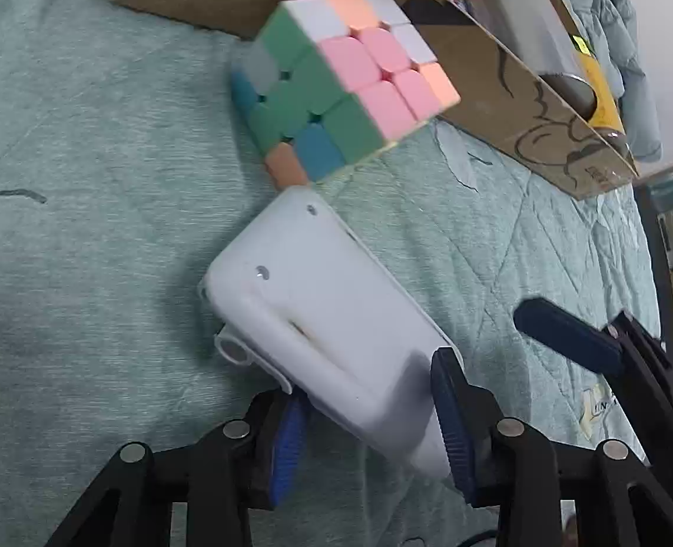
Find the real distance, not the image one, between the white case at [314, 321] and the spot at [418, 50]. Answer in a sentence.
The estimated distance from the spot at [418, 50] to the white case at [314, 321] is 112 millimetres.

How far would I have to move to get from the puzzle cube at [338, 86] to the spot at [85, 423] in a straight line? Answer in a sentence.
Taking depth into account, the puzzle cube at [338, 86] and the spot at [85, 423] are 134 millimetres apart.

Roughly how far is the spot at [340, 447] from the spot at [539, 47] in the actual scene? Answer in a sentence.
The distance separating the spot at [340, 447] and the spot at [539, 47] is roughly 259 millimetres.

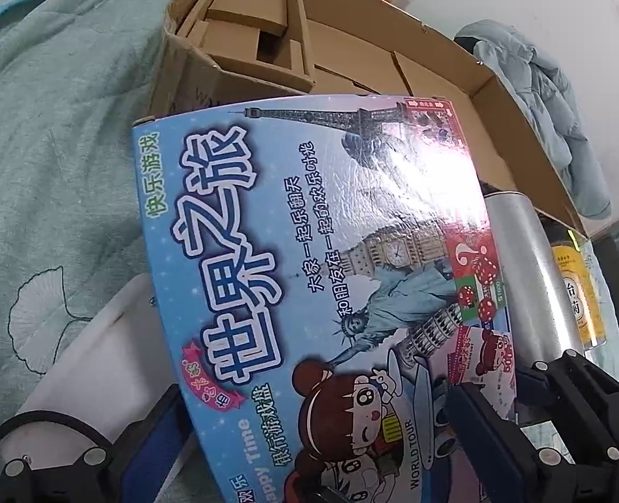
Find the real distance, not the image one, between the spot at [407, 414] and the glossy blue game box at [320, 307]. Answer in a sentence.
The estimated distance from the glossy blue game box at [320, 307] to the spot at [407, 414] is 52 millimetres.

How far would I have to move to get from the corrugated cardboard carton at [431, 67] to the spot at [383, 354] in a straight line? Answer in a sentence.
Taking depth into account, the corrugated cardboard carton at [431, 67] and the spot at [383, 354] are 555 millimetres apart.

Roughly how far is the spot at [238, 43] from the spot at [178, 139] in the actual scene? Answer in a sentence.
The distance separating the spot at [238, 43] and the spot at [178, 139] is roughly 193 millimetres.

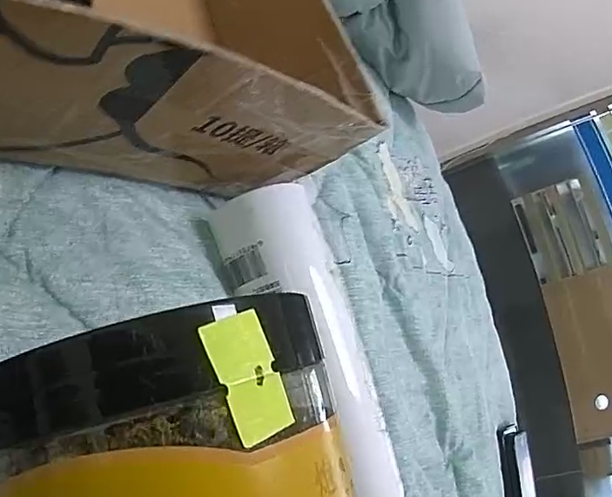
Find the real distance, not the image one, between the cardboard box at [33, 87] and the spot at [292, 404]. Answer in a sentence.
The estimated distance from the spot at [292, 404] to the cardboard box at [33, 87] is 115 millimetres.

How far would I have to move to get from the spot at [26, 481] to the spot at [446, 464] in a straight line? Answer in a sentence.
Taking depth into account, the spot at [26, 481] and the spot at [446, 464] are 340 millimetres apart.

Roughly how far is the spot at [510, 346] from the spot at [578, 435] in the actual scene? Answer in a sentence.
The distance separating the spot at [510, 346] and the spot at [578, 435] is roughly 553 millimetres.

